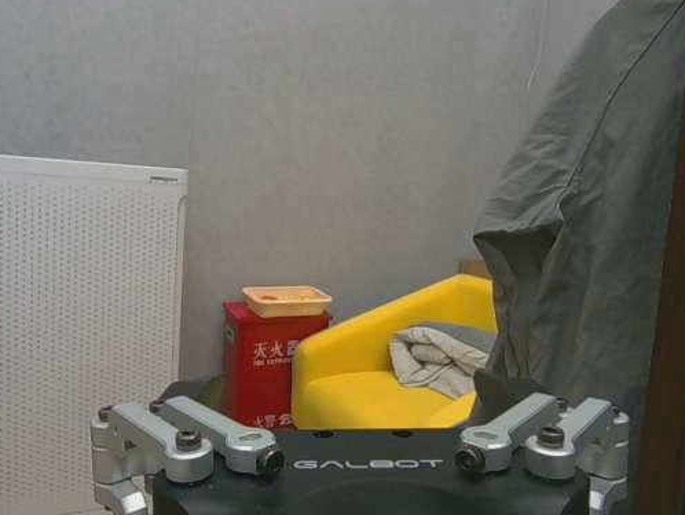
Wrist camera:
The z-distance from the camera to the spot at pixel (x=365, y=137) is 177.3 centimeters.
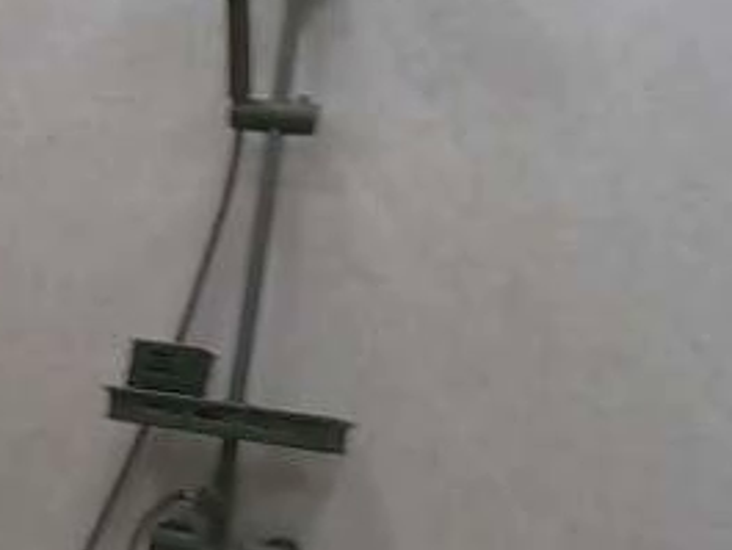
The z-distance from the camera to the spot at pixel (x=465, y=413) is 109.5 centimeters.
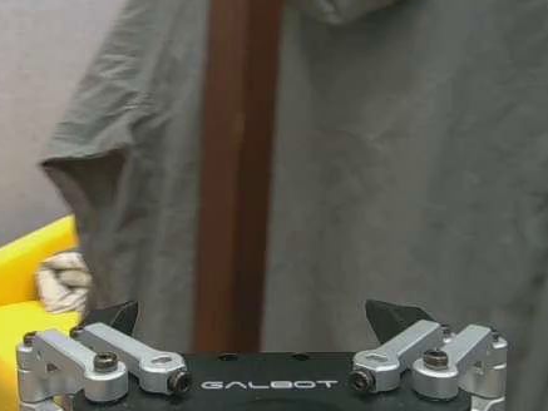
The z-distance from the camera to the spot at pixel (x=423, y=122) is 31.6 centimeters.
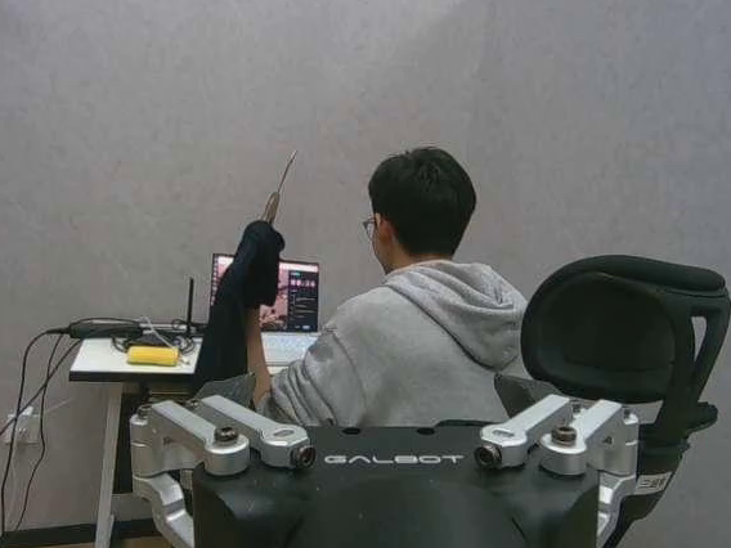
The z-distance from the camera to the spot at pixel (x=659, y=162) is 107.6 centimeters.
